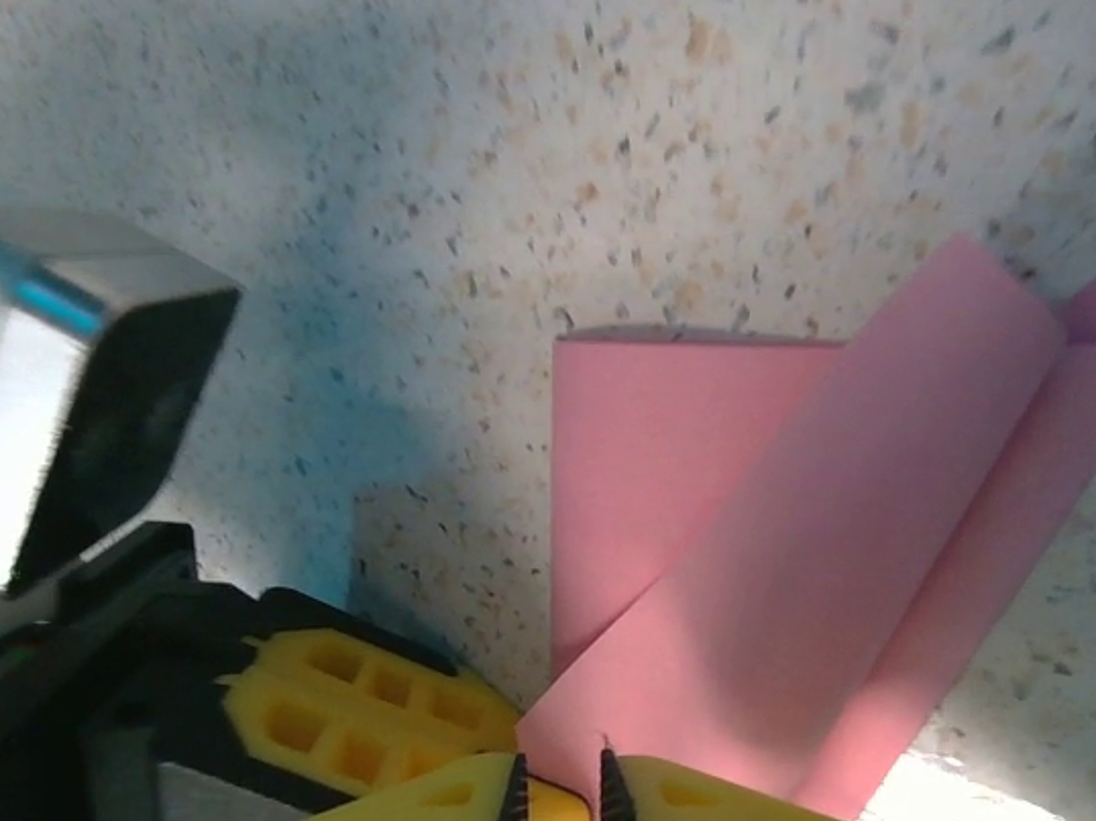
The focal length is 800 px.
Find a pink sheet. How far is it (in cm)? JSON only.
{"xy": [801, 528], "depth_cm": 10.5}
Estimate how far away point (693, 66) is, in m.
0.110
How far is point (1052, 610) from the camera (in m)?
0.092
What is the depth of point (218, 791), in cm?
10.6
